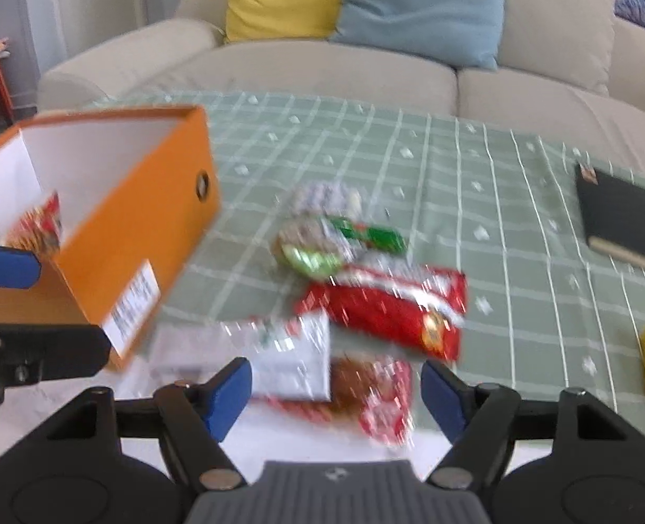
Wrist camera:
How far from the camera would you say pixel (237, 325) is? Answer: 26.8 cm
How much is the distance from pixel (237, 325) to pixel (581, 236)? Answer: 37.4 cm
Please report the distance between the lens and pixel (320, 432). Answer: 23.4 cm
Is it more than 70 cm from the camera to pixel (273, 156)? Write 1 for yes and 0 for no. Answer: 0
